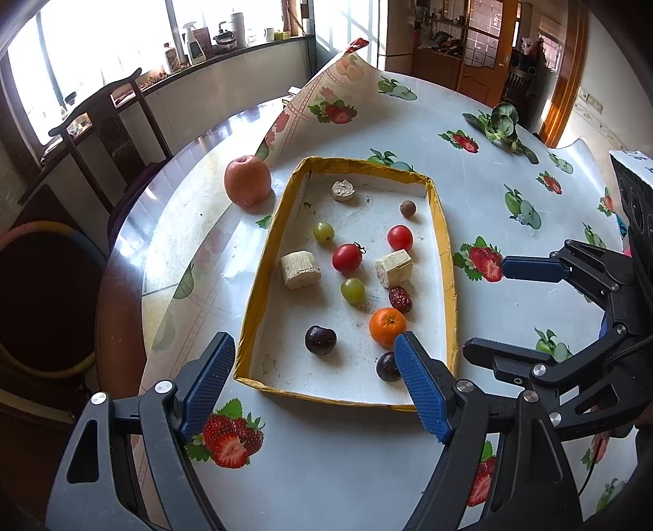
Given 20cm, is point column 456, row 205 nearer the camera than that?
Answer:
No
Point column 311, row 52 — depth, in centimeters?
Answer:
Roughly 129.2cm.
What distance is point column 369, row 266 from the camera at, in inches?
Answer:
Approximately 11.1in.
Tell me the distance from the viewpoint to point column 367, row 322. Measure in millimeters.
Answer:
Maybe 246mm.
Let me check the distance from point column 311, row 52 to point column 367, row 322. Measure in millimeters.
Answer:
Around 1887mm.
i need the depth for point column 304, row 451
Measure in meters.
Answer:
Looks like 0.185m.
